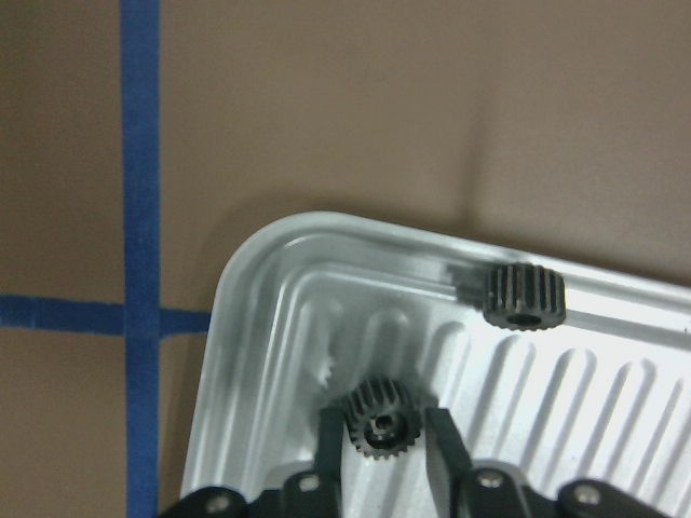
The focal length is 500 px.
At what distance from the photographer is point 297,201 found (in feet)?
0.47

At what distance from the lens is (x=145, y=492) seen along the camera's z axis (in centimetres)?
16.1

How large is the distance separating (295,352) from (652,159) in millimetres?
118

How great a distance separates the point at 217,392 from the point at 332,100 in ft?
0.29

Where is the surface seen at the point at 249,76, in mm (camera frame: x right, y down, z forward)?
(-26, -48, 133)

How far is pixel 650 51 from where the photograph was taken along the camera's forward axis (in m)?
0.14

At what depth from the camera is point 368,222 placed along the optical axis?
0.14 metres

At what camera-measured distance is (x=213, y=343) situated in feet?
0.47

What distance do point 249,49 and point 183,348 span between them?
0.09 metres

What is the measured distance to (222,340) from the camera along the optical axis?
143mm

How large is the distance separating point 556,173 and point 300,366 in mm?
94

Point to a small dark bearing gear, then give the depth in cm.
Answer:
(377, 419), 14.9 cm

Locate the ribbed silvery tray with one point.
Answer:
(270, 282)

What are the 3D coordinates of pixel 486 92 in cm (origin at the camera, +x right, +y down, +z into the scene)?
(3.8, -4.6, 13.7)

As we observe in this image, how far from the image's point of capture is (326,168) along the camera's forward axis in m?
0.14

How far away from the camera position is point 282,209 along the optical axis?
0.14 m

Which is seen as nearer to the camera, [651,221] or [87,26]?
[87,26]
